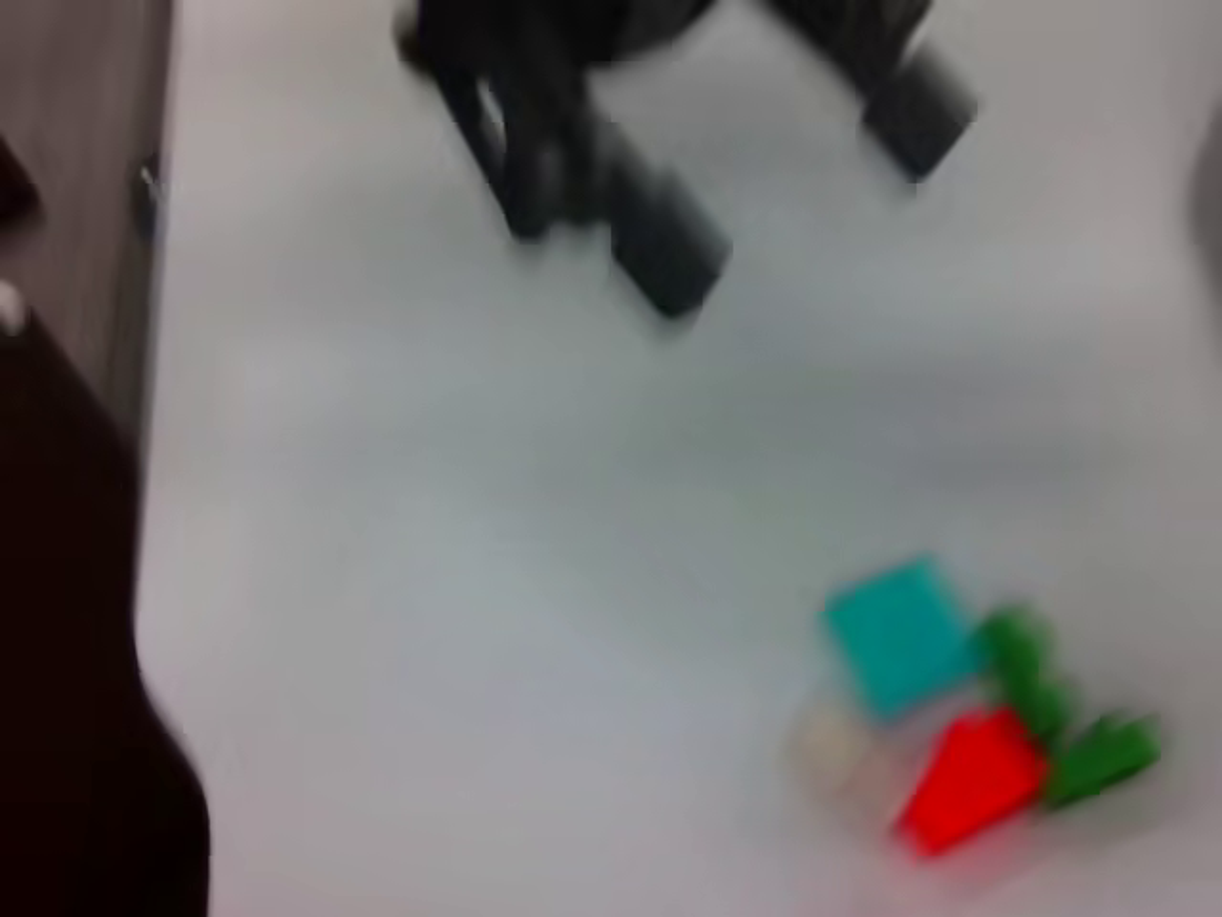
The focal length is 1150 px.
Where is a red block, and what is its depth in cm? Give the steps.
Position in the image: (986, 772)
Opposite edges: (897, 827), (1027, 738)
Apparent span = √((1027 − 897)² + (827 − 738)²) = 158 px
Physical span ≈ 4.0 cm
Depth = focal length × physical span ÷ apparent span = 1150 × 4.0 ÷ 158 = 29.1 cm
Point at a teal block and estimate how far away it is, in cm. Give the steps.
Position in the image: (902, 631)
Opposite edges: (876, 578), (934, 696)
Apparent span = √((934 − 876)² + (696 − 578)²) = 131 px
Physical span ≈ 3.4 cm
Depth = focal length × physical span ÷ apparent span = 1150 × 3.4 ÷ 131 = 29.8 cm
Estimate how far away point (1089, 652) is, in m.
0.310
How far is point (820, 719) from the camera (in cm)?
29.5
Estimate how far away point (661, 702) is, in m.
0.311
